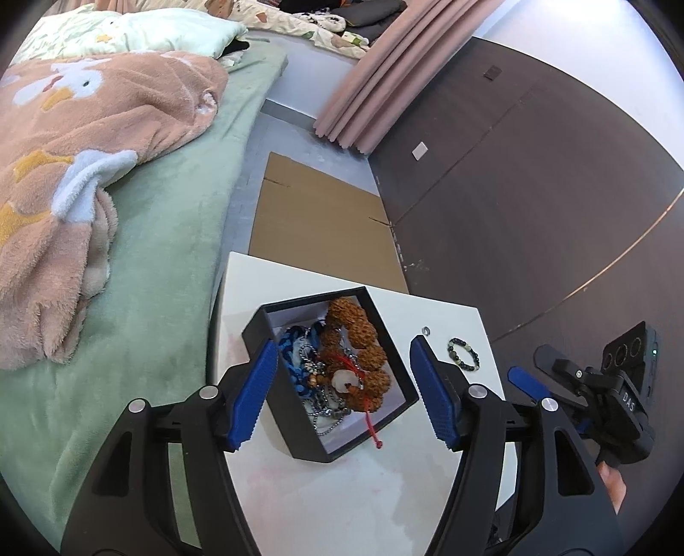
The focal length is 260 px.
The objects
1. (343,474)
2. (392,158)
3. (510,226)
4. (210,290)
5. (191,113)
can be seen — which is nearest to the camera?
(343,474)

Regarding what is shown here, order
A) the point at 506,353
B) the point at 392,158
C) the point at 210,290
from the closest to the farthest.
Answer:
the point at 210,290 → the point at 506,353 → the point at 392,158

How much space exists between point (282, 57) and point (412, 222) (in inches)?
39.52

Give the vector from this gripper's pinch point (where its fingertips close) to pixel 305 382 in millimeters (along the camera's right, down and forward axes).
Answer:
(-30, 54, 72)

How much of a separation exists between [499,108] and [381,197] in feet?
2.805

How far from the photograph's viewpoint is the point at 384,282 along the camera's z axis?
109.3 cm

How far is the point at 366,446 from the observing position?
213 mm

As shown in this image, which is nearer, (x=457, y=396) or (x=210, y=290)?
(x=457, y=396)

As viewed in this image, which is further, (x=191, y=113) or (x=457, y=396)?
(x=191, y=113)

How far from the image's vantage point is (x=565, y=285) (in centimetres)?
56.4

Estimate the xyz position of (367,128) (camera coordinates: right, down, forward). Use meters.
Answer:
(0.158, -0.929, 1.492)

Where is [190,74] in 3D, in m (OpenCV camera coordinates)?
(-0.246, -0.322, 0.277)

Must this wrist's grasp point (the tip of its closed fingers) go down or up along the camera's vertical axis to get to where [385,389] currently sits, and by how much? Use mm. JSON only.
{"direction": "down", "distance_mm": 47}

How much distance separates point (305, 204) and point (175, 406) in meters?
1.090

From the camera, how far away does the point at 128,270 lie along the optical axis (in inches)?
7.01

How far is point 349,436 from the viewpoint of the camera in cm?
21.0

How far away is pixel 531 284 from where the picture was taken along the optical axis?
2.194 feet

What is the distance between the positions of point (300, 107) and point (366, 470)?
68.92 inches

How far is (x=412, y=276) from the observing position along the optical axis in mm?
1155

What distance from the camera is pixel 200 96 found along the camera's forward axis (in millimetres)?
315

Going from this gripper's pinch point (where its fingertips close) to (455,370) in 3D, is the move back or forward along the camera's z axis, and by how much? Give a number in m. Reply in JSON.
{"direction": "back", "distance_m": 0.043}

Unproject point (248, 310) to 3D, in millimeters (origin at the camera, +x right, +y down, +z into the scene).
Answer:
(-86, 33, 228)

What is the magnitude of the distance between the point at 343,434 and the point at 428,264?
0.969 m

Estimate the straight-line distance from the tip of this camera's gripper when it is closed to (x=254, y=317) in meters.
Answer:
0.082

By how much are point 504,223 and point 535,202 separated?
0.148 m

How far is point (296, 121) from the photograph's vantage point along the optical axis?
146.7 centimetres
